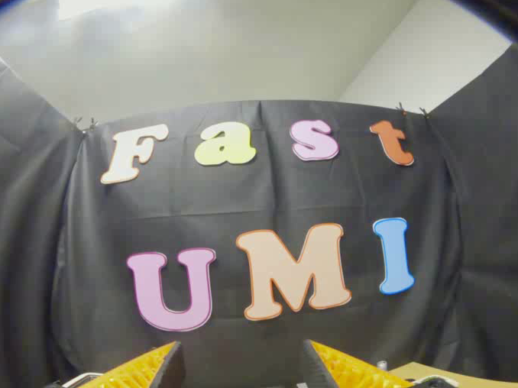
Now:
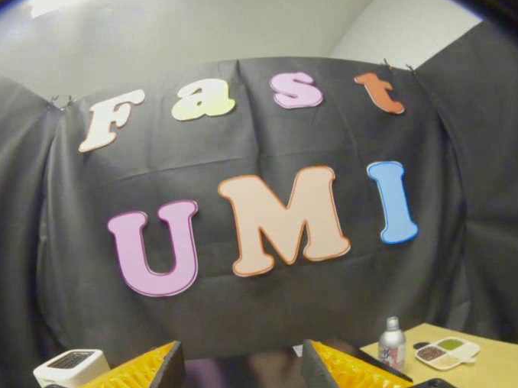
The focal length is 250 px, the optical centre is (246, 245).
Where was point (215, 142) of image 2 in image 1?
[235, 191]
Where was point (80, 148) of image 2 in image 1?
[102, 179]
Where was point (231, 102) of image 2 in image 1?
[253, 151]
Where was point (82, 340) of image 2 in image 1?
[94, 363]
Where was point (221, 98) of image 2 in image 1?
[243, 145]
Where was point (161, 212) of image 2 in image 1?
[181, 257]
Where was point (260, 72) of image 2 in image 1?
[280, 118]
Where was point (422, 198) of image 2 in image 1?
[421, 250]
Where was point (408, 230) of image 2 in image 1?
[405, 282]
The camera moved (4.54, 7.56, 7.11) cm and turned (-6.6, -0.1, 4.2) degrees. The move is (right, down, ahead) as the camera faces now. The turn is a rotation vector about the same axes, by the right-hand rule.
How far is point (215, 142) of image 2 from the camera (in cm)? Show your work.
Match in image 1: (235, 191)
Lens distortion: too large to triangulate
Estimated depth ≈ 72.6 cm
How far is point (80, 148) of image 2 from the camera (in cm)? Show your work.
Match in image 1: (102, 179)
Lens distortion: too large to triangulate
Estimated depth ≈ 74.8 cm
